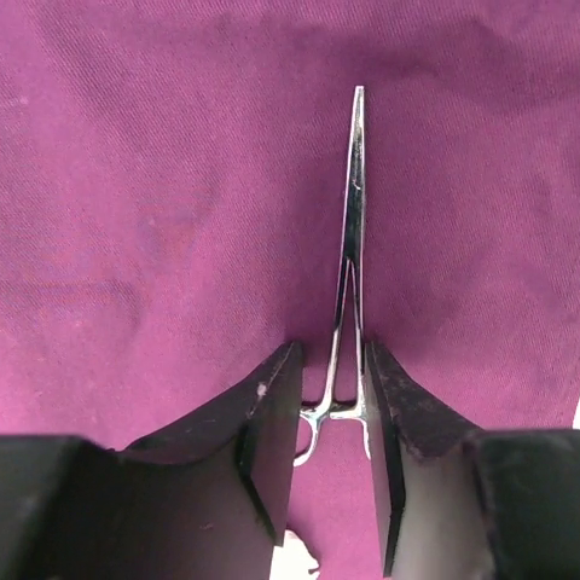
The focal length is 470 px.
left/right shift for the scissors seen at [329, 407]:
Left: 0.1 centimetres.
